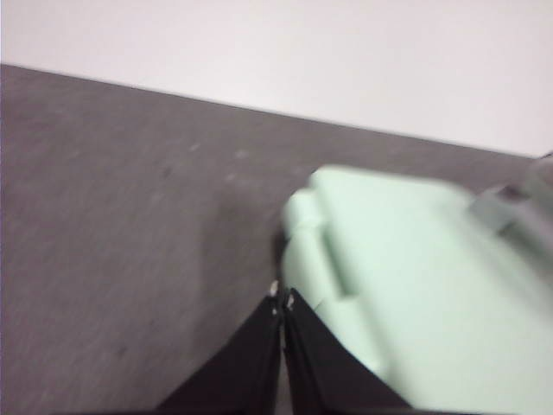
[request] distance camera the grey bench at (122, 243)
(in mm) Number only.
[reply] 341
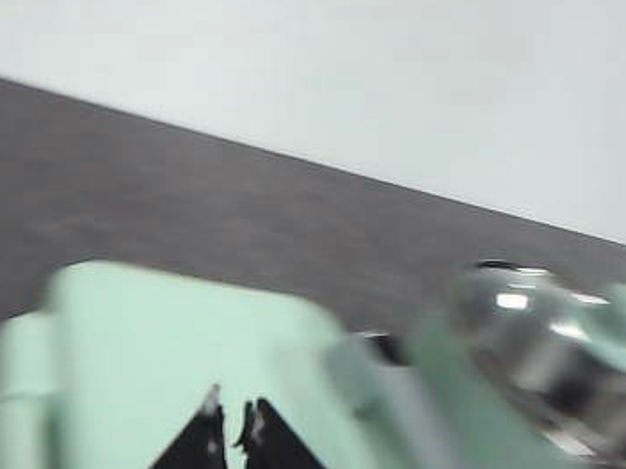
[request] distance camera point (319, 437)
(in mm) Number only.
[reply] 369
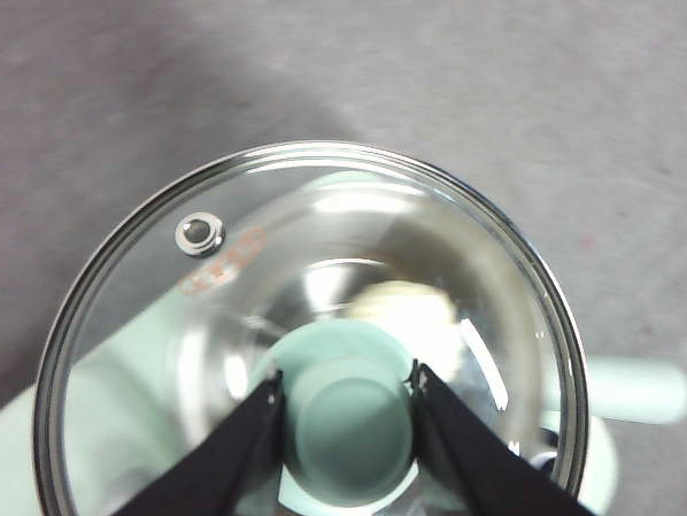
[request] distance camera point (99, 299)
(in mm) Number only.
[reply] 150
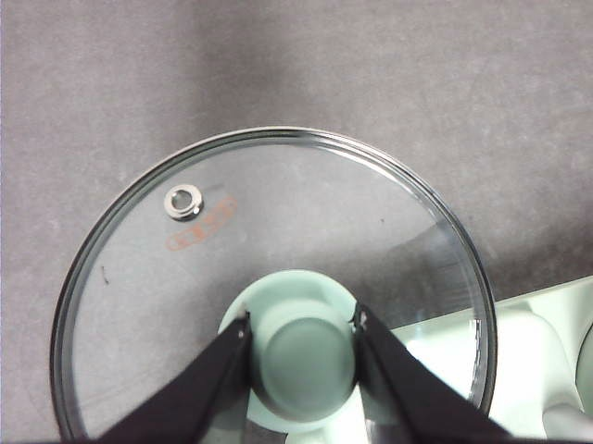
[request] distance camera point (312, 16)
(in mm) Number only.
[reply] 392
